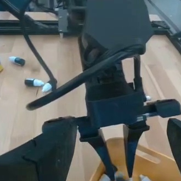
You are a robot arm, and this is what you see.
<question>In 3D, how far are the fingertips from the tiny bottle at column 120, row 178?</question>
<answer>24.0 centimetres</answer>
